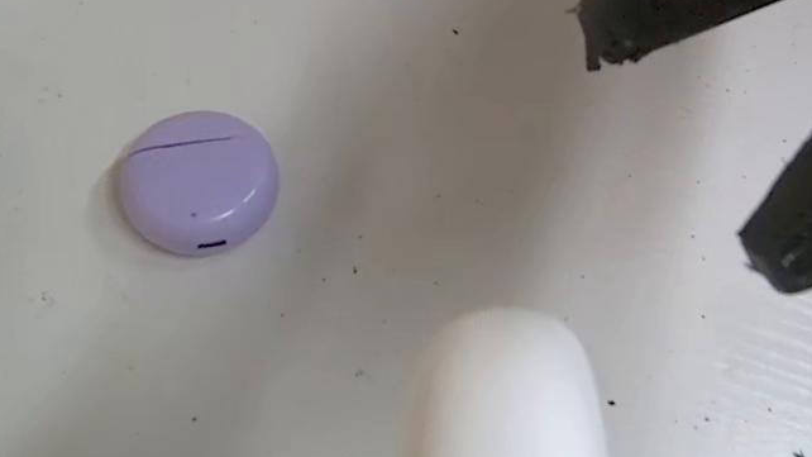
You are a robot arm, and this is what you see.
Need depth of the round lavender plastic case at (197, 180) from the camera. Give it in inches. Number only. 10.8
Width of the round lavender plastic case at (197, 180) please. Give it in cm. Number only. 4.9
